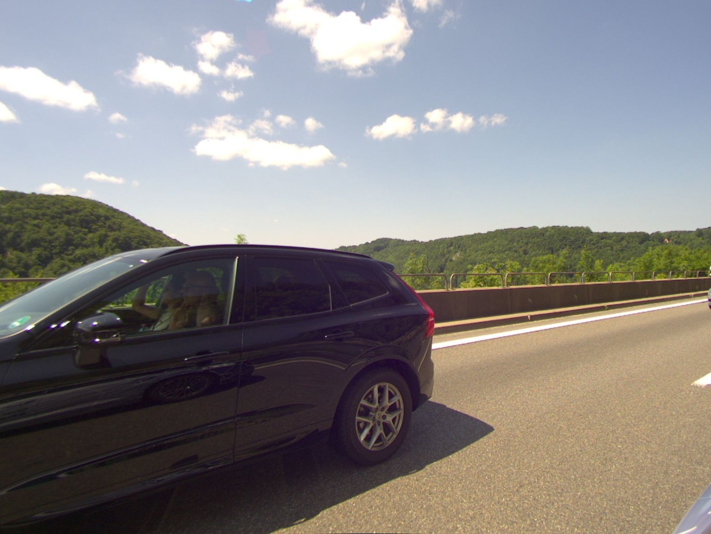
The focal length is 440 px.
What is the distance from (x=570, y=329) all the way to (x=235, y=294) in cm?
919

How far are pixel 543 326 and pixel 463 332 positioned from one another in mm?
2396

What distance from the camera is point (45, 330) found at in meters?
2.53

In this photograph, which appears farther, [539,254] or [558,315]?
[539,254]

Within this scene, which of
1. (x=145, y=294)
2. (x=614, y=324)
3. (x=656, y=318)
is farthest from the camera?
(x=656, y=318)

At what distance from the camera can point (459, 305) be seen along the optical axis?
11.0m

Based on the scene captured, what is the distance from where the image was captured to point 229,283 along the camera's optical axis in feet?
10.4

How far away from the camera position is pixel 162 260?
9.99 ft

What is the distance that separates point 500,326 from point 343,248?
25.8ft

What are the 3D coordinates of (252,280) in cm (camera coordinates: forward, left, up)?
(327, 76, -10)

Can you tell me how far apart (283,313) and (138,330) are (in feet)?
4.05

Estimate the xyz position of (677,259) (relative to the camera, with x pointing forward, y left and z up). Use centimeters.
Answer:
(3771, -2827, 63)

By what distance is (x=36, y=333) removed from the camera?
2.55 m

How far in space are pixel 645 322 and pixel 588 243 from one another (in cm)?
1801

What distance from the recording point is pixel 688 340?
347 inches

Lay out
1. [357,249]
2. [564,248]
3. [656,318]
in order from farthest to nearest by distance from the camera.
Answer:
[564,248], [656,318], [357,249]

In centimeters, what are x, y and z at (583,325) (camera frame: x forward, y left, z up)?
(1100, -579, -141)

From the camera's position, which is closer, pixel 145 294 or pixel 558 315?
pixel 145 294

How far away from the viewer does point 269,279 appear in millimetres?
3126

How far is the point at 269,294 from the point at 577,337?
317 inches

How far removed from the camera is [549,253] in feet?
110

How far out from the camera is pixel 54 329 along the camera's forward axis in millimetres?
2514
